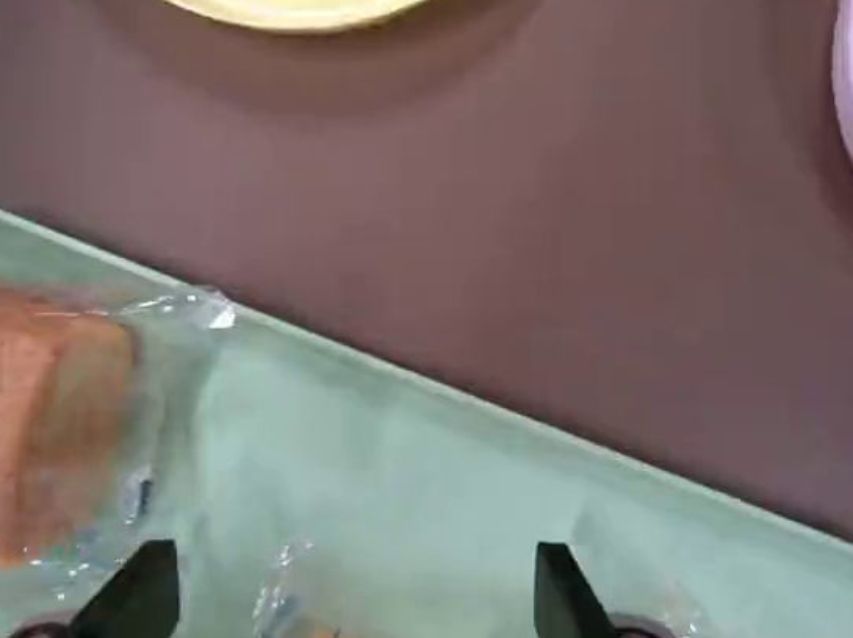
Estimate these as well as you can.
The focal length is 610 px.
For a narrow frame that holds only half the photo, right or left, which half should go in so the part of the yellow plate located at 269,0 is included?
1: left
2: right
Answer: 1
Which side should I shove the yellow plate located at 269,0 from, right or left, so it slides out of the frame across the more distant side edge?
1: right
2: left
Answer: 2
